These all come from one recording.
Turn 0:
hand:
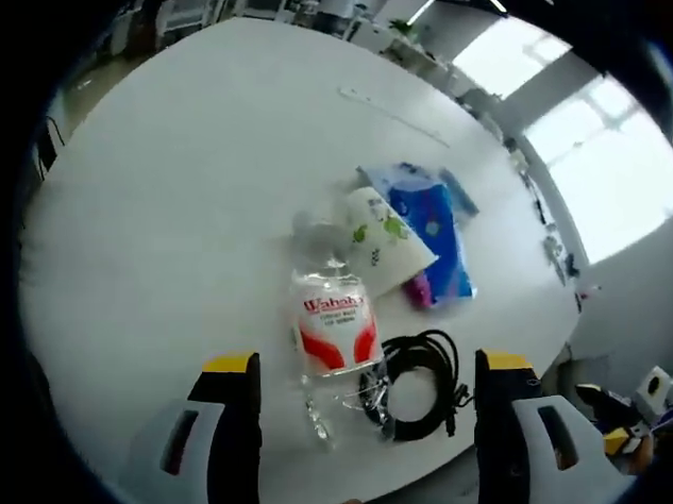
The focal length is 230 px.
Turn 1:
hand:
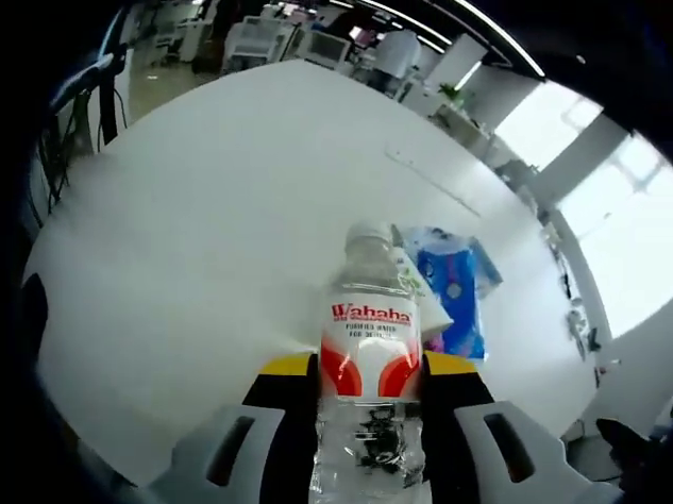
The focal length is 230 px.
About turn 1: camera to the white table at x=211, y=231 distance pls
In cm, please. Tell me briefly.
Roughly 19.2 centimeters.
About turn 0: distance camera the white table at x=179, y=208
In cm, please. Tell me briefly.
About 15.8 centimeters from the camera.
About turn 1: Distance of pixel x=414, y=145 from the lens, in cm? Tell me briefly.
I'd say 52.7 centimeters.
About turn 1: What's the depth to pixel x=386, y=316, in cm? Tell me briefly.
Depth: 9.2 centimeters.
